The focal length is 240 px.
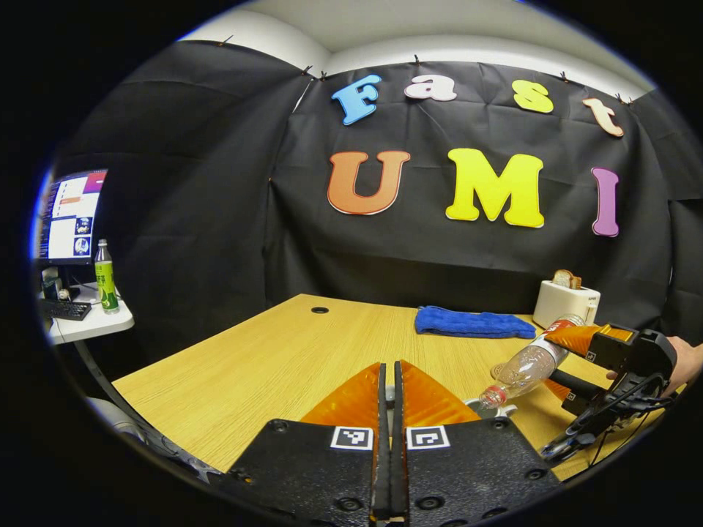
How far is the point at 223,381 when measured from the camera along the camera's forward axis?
0.897ft

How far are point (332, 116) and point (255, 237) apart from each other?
2.198ft

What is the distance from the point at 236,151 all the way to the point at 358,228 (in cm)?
59.2

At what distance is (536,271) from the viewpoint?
1.813 feet

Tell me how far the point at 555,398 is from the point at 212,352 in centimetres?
59.5

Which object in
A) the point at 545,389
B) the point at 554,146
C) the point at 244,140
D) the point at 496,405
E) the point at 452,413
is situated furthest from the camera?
the point at 244,140

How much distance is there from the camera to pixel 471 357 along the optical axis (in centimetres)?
38.5

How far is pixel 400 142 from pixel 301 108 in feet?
1.81

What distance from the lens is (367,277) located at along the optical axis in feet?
2.54

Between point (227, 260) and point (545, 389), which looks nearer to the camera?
point (545, 389)

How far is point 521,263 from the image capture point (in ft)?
1.88

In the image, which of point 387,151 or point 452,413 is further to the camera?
point 387,151

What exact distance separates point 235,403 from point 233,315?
64.7 centimetres

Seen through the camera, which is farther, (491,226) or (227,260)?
(227,260)

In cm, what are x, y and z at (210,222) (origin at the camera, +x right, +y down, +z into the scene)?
(-50.3, -16.0, 70.5)

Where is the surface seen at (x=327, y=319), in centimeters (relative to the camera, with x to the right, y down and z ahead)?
(-6.5, 16.4, 59.4)

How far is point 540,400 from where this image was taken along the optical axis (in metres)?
0.21

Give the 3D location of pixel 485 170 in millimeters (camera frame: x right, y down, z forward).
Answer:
(420, -356, 616)

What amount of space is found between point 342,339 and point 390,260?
0.36 metres

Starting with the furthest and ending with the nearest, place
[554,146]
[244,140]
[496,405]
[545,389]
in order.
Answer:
[244,140] → [554,146] → [545,389] → [496,405]

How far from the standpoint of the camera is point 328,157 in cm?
85.1

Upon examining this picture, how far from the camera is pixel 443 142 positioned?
0.68 metres

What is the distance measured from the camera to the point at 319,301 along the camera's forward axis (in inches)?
29.42
